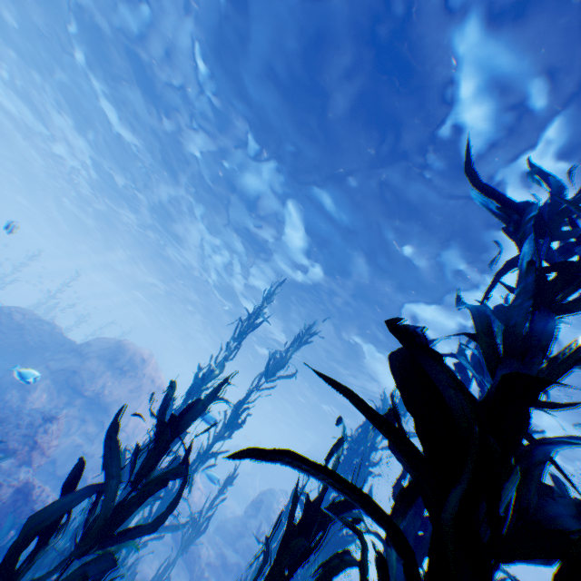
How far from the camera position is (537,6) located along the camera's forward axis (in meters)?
5.45

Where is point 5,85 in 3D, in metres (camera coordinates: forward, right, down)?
(20.64, -20.22, -14.55)

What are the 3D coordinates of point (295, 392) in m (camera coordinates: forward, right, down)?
(30.08, 0.52, 10.57)

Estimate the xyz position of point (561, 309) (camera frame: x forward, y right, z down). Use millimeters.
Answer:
(1622, 1513, 104)

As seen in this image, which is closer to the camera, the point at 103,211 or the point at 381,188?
the point at 381,188

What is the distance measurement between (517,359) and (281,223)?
13.0 meters

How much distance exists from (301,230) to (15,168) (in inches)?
1575

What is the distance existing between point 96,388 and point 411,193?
1534cm

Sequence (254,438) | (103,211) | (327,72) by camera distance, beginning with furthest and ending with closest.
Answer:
(254,438) → (103,211) → (327,72)

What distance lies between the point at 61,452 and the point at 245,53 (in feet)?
53.2

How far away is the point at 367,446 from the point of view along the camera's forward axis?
666 cm

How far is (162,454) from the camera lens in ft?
7.27

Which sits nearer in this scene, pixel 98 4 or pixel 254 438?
pixel 98 4

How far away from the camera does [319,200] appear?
11.5 metres

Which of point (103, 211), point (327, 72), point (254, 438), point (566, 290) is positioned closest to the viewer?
point (566, 290)

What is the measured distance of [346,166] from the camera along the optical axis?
9852 mm

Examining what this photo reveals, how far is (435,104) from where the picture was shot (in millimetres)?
7332

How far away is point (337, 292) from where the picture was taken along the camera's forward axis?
1480 cm

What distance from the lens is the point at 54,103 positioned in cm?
1838

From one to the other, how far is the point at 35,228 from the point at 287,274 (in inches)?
2373

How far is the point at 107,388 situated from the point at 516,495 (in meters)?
16.3

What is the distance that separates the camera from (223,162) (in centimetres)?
1312
